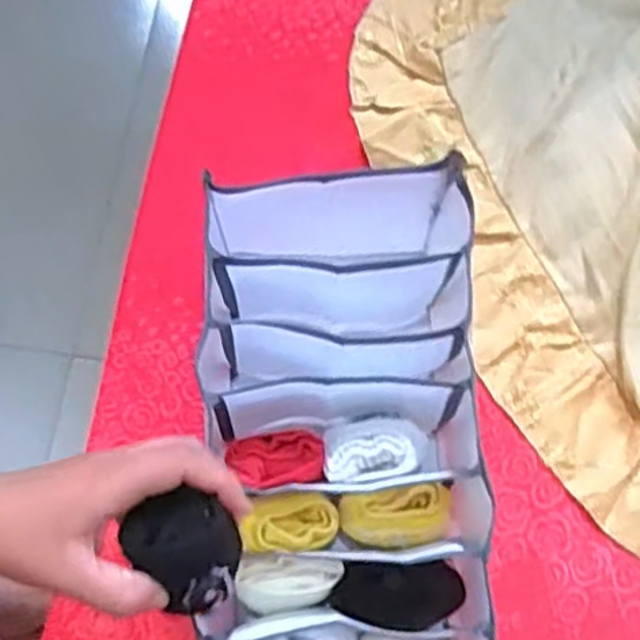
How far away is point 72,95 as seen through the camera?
1.546 metres

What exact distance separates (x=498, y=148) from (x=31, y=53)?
107.6cm

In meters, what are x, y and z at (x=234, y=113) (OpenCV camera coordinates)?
(-0.070, -0.167, 0.724)

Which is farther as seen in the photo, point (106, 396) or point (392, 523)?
point (106, 396)

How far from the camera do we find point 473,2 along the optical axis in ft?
2.415

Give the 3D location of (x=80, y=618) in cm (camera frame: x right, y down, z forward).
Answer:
(-17.6, 22.1, 57.3)

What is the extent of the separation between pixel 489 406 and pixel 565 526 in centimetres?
10.9

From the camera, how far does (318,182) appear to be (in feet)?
1.869

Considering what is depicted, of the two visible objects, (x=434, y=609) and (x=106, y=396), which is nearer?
(x=434, y=609)

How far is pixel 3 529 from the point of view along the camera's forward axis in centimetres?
37.2

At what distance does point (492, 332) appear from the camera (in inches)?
25.45

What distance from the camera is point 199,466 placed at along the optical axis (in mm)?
393

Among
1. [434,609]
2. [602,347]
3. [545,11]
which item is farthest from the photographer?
[545,11]

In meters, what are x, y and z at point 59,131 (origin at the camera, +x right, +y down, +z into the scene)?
(-0.481, -0.335, 1.601)

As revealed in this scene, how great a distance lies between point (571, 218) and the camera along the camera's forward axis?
664 millimetres

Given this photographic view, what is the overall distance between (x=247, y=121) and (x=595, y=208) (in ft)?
0.969

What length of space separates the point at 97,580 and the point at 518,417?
1.188 ft

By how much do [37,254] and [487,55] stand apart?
123.6 cm

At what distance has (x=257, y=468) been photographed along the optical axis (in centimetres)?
55.5

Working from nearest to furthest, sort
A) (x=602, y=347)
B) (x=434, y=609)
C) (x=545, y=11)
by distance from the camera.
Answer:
1. (x=434, y=609)
2. (x=602, y=347)
3. (x=545, y=11)

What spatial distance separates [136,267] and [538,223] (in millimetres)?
327

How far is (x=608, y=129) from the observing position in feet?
2.188
